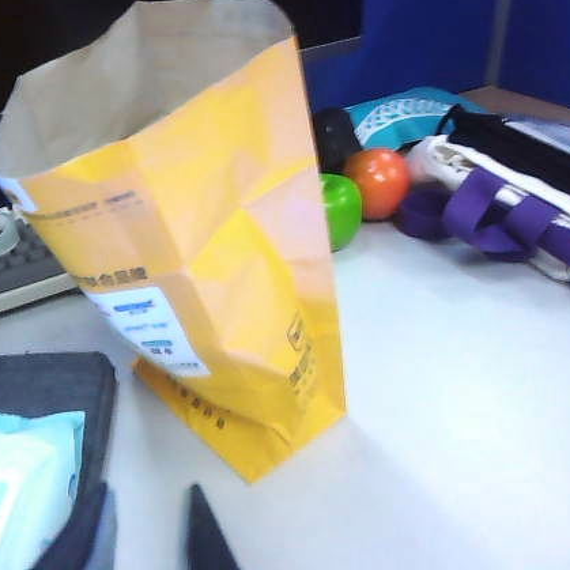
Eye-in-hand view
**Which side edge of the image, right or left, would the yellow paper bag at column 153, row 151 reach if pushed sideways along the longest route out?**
Right.

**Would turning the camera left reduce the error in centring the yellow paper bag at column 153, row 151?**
Yes.

